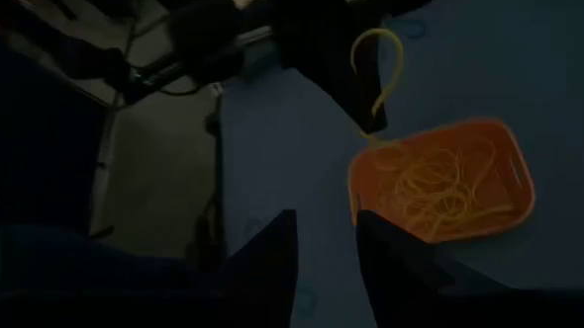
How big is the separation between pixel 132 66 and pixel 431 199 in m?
0.689

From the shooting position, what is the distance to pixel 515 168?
10.86 inches

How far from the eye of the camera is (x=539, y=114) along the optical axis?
32.5 centimetres

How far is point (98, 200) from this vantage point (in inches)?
86.58

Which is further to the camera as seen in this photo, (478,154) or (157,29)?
(157,29)

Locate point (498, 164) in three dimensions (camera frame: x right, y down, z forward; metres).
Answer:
(0.203, 0.001, 0.308)

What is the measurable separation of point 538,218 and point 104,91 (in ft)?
10.056

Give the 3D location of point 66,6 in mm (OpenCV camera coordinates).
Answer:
(-2450, -1715, 3531)

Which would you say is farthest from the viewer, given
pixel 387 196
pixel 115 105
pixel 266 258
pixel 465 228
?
pixel 115 105

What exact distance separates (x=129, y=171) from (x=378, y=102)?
89.90 inches

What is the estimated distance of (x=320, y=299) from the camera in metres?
0.361

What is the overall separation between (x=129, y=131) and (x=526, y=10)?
2499mm

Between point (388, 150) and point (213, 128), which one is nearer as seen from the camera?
point (388, 150)

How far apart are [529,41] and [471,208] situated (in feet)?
0.711

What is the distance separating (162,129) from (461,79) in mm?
2079

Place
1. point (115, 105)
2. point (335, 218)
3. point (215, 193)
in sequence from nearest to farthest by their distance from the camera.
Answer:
point (335, 218), point (215, 193), point (115, 105)

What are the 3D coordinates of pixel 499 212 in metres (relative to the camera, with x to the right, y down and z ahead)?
(0.197, 0.047, 0.297)

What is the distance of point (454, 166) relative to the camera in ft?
1.070

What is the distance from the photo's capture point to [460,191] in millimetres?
317

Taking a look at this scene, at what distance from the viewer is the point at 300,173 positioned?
445 mm

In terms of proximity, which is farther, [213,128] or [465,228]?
[213,128]

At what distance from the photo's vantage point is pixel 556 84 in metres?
0.328

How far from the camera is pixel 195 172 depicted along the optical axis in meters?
1.813
